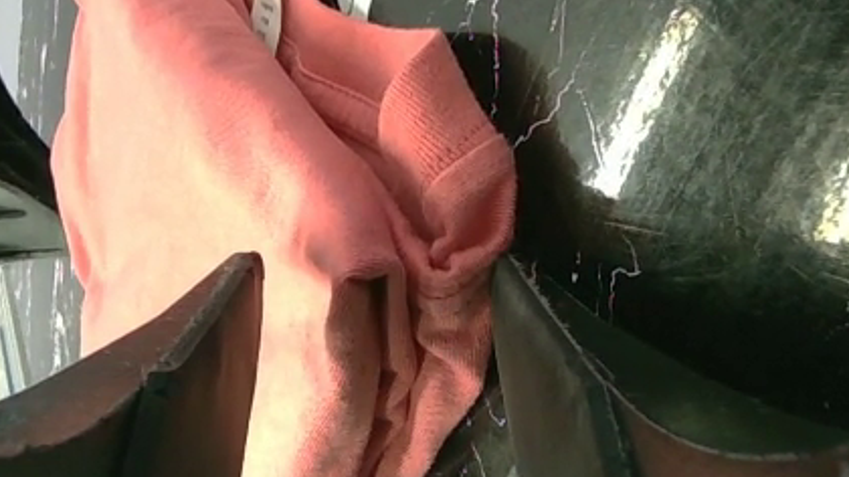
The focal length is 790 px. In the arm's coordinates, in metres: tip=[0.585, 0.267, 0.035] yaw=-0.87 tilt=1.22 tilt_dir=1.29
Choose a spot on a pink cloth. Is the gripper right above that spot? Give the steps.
Pink cloth: at (344, 158)
Where the gripper would land: (376, 265)
Gap right in the image ≈ -0.017 m
Gap up in the image ≈ 0.021 m
Image right, in the arm's axes = (cos(yaw), sin(yaw)) = (cos(-0.87), sin(-0.87)) = (0.645, -0.764)
Image up, in the arm's axes = (-sin(yaw), cos(yaw)) = (0.764, 0.645)
Move = gap right * image right + gap up * image up = -0.017 * (0.645, -0.764) + 0.021 * (0.764, 0.645) = (0.005, 0.027) m
Target = tip + move = (0.585, 0.267) + (0.005, 0.027) = (0.590, 0.294) m
Distance to move = sqrt(0.005^2 + 0.027^2) = 0.027 m
Lined up (within 0.02 m)? 0.027 >= 0.02, so no
